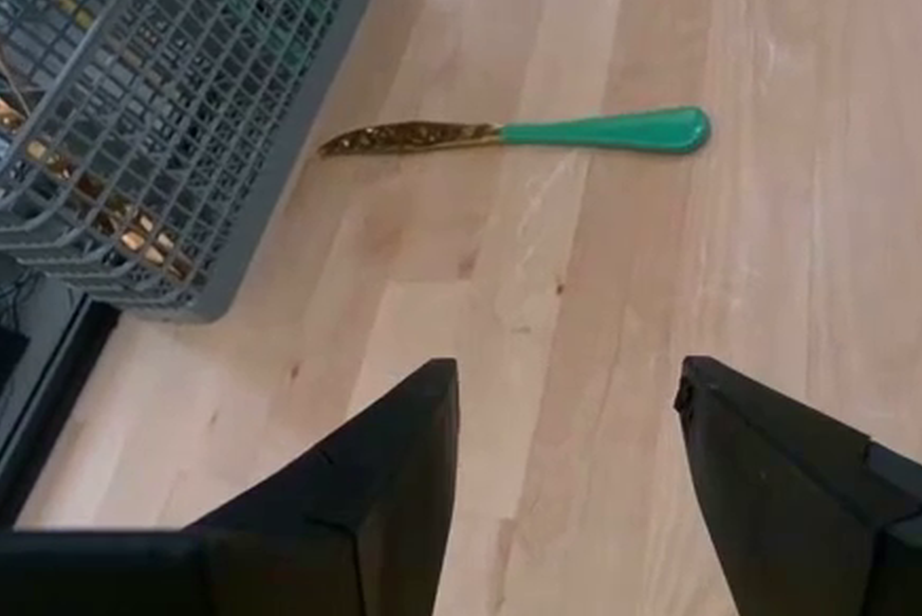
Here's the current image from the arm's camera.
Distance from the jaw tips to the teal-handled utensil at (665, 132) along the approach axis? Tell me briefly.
0.20 metres or so.

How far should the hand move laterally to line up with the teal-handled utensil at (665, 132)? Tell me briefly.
Estimate: 0.06 metres to the right.

